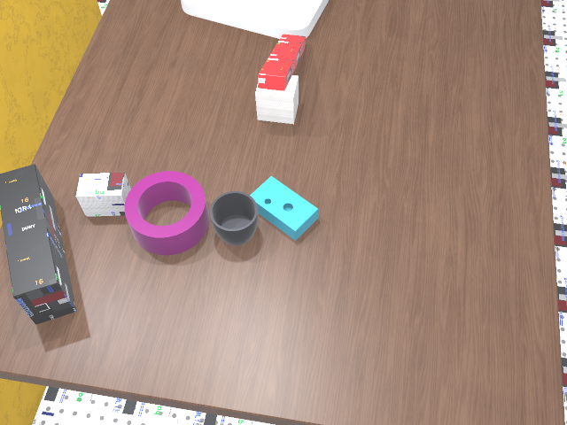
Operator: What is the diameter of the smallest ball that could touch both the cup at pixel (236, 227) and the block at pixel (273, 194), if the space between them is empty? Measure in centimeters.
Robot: 1.2 centimetres
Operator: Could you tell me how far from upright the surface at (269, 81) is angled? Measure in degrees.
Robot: 26 deg
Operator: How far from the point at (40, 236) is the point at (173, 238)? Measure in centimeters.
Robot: 17.2 centimetres
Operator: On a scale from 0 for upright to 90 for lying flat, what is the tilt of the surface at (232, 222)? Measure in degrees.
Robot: 90 deg
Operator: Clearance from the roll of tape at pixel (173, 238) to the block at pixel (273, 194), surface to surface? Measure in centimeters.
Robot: 6.1 centimetres
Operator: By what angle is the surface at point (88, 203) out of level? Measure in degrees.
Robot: 90 deg
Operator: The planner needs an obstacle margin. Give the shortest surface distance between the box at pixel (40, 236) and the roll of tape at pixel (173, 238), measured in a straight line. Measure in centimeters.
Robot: 9.9 centimetres
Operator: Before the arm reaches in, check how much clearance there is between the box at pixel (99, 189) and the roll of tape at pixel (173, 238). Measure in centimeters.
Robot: 0.6 centimetres
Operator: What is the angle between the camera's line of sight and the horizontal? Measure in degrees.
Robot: 56 deg
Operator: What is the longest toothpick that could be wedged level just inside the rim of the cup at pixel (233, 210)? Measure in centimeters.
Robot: 6.0 centimetres
